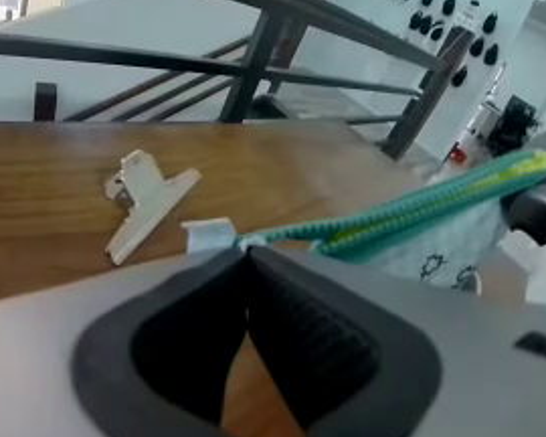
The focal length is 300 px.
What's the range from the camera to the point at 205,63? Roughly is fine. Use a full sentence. The distance from the camera to the point at 205,63 is 61 cm.
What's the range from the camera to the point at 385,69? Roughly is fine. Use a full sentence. The distance from the camera to the point at 385,69 is 368 cm.
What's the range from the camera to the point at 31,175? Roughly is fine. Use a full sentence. The distance from the camera to the point at 31,175 is 29 cm.
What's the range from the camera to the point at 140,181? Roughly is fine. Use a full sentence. The distance from the camera to the point at 140,181 is 32 cm.
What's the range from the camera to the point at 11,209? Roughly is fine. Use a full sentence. The distance from the camera to the point at 11,209 is 26 cm.
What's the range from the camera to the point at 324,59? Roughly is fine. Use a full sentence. The distance from the camera to the point at 324,59 is 411 cm.
